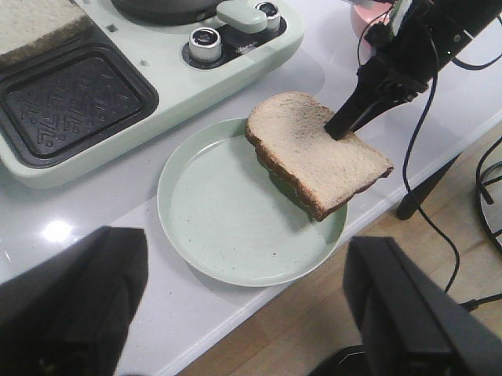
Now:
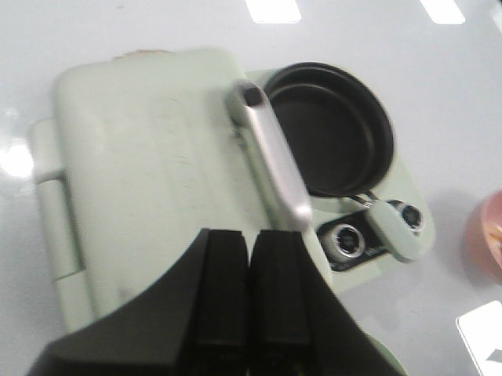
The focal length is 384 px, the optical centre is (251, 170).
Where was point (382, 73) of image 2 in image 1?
out of view
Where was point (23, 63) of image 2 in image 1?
out of view
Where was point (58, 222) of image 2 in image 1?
out of view
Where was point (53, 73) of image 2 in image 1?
out of view
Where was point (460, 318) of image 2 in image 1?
hidden
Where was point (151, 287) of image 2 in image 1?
on the gripper
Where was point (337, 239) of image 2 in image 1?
[193, 39]
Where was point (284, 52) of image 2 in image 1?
out of view
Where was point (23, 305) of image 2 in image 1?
out of view
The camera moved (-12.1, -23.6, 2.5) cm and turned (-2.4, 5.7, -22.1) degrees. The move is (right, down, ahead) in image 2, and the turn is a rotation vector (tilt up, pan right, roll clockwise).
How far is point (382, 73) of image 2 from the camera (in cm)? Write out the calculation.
Same point in image 1: out of view, so can't triangulate
Depth ≈ 62.0 cm
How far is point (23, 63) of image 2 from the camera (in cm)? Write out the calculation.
Same point in image 1: out of view, so can't triangulate
Depth ≈ 41.4 cm
